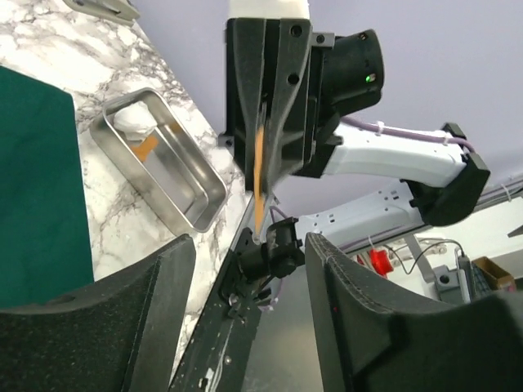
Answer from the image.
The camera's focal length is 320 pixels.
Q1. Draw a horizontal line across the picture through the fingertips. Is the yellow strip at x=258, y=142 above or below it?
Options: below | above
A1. above

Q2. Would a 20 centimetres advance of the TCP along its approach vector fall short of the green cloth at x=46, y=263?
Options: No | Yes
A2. No

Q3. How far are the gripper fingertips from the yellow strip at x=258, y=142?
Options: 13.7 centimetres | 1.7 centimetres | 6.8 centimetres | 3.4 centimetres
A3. 6.8 centimetres

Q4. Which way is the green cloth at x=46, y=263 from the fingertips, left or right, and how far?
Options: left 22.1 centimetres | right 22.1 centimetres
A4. left 22.1 centimetres

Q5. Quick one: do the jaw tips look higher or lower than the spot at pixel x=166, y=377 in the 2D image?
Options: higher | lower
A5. higher

